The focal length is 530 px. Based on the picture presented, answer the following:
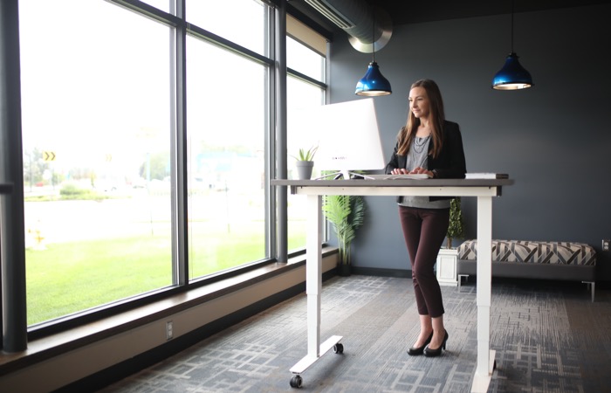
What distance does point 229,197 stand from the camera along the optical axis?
4.66 meters

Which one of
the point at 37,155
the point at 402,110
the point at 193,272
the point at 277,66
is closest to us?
the point at 37,155

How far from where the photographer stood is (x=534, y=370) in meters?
3.16

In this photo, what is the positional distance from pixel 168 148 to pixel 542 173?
4.25 metres

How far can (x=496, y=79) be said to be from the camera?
512 centimetres

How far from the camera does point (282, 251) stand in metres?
5.29

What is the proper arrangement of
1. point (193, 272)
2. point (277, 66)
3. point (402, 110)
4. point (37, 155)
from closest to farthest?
point (37, 155)
point (193, 272)
point (277, 66)
point (402, 110)

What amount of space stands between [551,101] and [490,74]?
736 mm

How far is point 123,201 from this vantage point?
11.4 feet

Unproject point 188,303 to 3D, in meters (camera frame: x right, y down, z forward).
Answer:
(-0.80, 0.73, 3.63)

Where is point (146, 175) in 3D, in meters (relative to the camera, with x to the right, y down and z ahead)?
(-1.09, -0.14, 3.64)

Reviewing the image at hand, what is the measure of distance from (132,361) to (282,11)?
358 cm

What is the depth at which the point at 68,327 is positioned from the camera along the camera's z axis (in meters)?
2.94

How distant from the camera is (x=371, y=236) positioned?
22.0ft

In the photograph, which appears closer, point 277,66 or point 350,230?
point 277,66

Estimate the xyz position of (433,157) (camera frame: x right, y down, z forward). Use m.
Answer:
(0.76, -0.23, 3.14)

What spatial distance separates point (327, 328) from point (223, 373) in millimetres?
1177

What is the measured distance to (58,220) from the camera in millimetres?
3006

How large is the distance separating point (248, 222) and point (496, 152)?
307 centimetres

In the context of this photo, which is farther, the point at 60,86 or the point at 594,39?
the point at 594,39

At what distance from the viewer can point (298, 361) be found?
314cm

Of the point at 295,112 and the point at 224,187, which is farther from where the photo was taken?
the point at 224,187

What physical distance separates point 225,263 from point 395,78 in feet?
11.0
